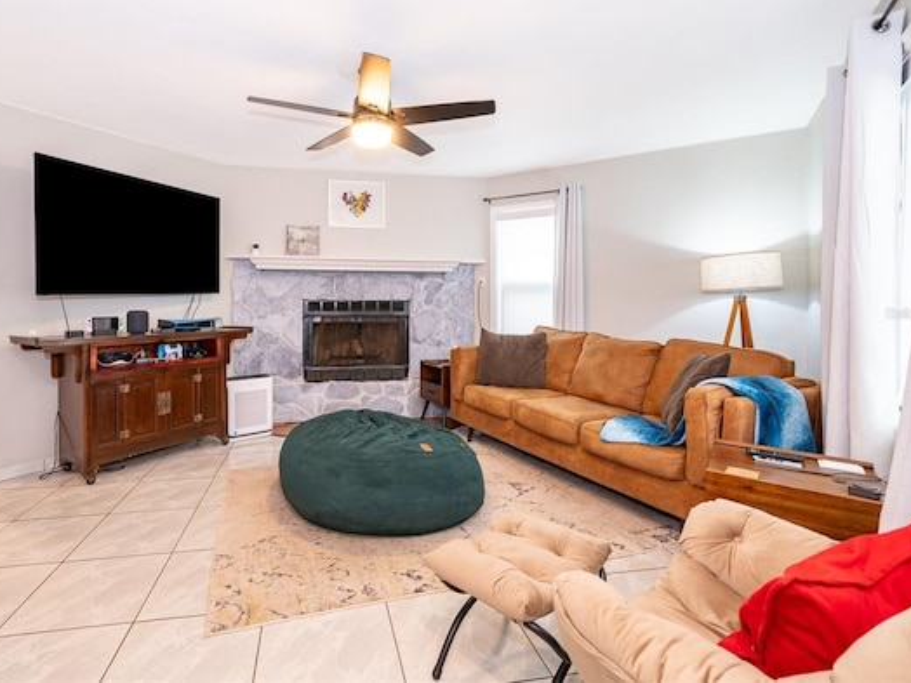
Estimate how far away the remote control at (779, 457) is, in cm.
210.0
